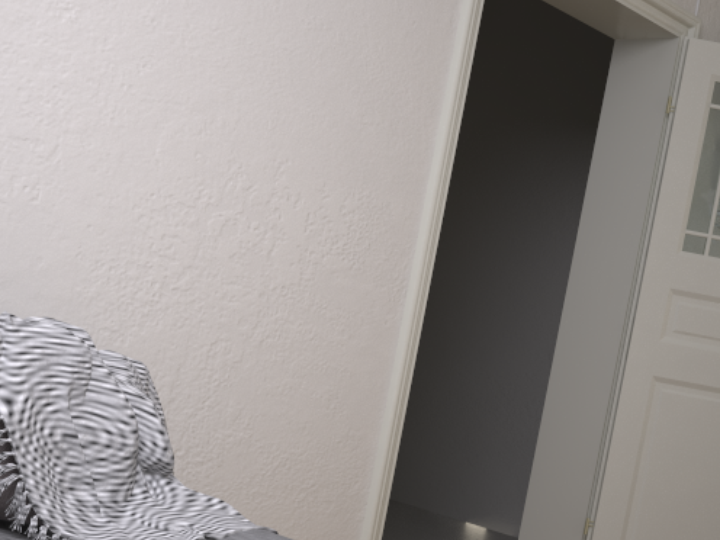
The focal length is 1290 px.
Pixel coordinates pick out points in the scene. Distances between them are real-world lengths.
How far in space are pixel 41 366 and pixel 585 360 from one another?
2799 mm

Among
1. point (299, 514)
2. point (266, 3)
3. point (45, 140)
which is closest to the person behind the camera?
point (45, 140)

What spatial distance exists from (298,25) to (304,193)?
441mm

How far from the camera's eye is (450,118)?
386 centimetres

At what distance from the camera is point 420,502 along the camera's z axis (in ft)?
24.7

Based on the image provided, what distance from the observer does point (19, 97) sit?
9.33 ft

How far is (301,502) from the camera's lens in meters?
3.61

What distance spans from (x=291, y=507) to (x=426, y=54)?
1.36m

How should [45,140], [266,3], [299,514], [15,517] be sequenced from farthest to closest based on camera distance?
1. [299,514]
2. [266,3]
3. [45,140]
4. [15,517]

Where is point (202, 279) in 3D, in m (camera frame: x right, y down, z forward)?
(-0.40, 0.02, 3.27)

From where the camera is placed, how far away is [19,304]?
2887 millimetres

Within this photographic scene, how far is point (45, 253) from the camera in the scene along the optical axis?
9.60 ft

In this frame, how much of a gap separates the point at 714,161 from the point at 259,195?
2.03m

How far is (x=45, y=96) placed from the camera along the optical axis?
289 centimetres

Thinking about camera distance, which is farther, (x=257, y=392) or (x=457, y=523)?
(x=457, y=523)

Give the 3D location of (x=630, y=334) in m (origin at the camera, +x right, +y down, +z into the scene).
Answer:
(0.97, 0.23, 4.66)

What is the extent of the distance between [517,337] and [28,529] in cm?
528

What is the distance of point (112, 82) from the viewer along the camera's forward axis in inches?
119

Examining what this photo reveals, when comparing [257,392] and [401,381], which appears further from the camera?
[401,381]

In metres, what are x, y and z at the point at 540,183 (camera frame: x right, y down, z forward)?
(1.01, -0.48, 7.33)

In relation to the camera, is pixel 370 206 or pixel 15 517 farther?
pixel 370 206

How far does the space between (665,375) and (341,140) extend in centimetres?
172

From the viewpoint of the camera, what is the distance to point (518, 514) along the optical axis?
23.1ft
